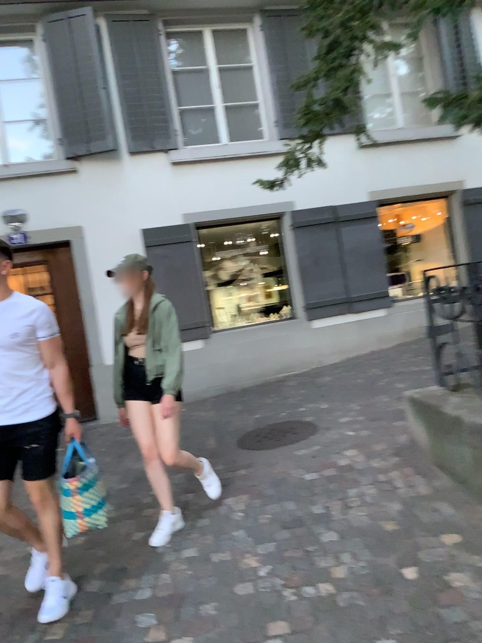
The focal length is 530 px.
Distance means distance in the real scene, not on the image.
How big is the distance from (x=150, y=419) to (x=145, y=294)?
73cm

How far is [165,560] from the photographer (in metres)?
2.82

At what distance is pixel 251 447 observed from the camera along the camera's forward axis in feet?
14.4

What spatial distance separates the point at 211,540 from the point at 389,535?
3.13 ft

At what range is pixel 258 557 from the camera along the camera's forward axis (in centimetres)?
269

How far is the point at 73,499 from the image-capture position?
2531 mm

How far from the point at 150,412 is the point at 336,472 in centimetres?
133

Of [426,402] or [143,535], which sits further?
[426,402]

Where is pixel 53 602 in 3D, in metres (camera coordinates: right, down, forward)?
(-0.87, 1.34, 2.49)

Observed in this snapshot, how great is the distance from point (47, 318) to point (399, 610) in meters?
2.02

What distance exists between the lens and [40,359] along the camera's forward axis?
2.55 metres

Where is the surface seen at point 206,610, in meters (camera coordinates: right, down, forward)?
(-0.15, 1.29, 2.33)

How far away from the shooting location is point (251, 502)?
3.33 meters

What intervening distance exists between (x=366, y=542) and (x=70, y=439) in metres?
1.54

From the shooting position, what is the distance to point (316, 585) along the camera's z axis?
2.39 m

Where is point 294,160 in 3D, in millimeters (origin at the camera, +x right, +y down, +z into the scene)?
(258, -735, 2559)

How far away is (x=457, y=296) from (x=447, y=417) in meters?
0.75

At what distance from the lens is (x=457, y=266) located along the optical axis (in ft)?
11.8

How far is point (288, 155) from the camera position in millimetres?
2561
